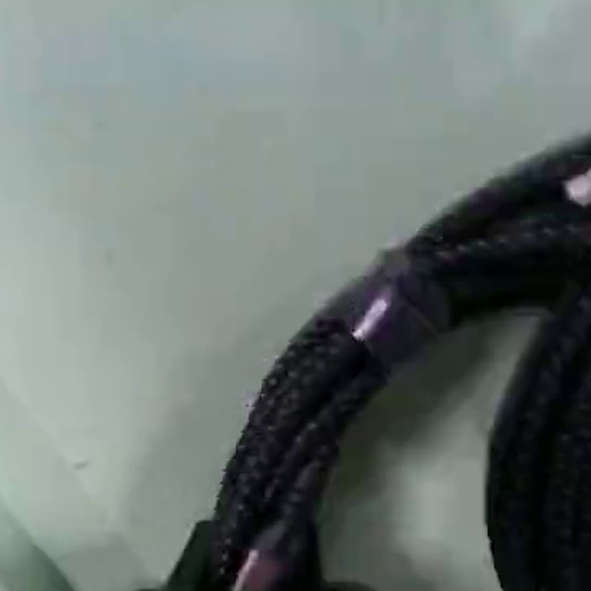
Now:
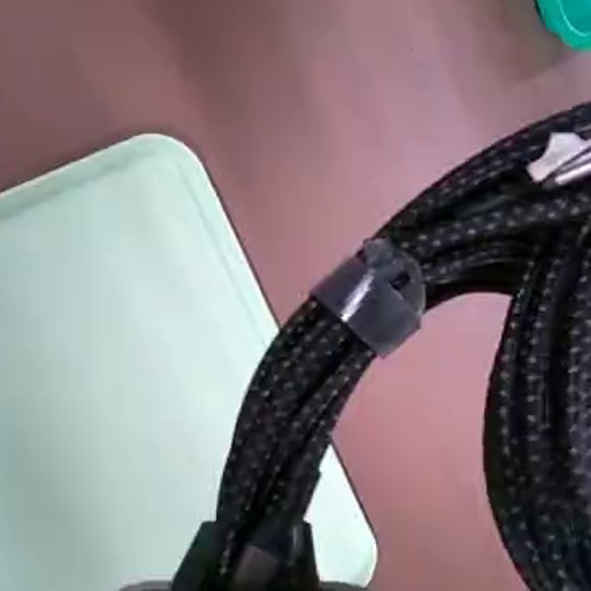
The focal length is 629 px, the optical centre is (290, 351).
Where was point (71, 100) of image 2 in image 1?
out of view
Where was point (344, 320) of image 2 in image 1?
moved
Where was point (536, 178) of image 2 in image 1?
moved
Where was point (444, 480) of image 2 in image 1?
out of view
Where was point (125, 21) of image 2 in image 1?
out of view
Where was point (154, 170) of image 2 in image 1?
out of view
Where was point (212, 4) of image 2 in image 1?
out of view
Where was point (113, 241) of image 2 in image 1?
out of view
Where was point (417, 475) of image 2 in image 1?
out of view
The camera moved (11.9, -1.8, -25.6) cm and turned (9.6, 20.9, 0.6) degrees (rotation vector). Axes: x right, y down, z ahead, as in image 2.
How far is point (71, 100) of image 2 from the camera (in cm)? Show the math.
Same point in image 1: out of view, so can't triangulate
Depth: about 37.8 cm
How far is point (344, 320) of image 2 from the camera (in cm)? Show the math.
Same point in image 1: it moved, so can't triangulate
Depth: about 11.6 cm
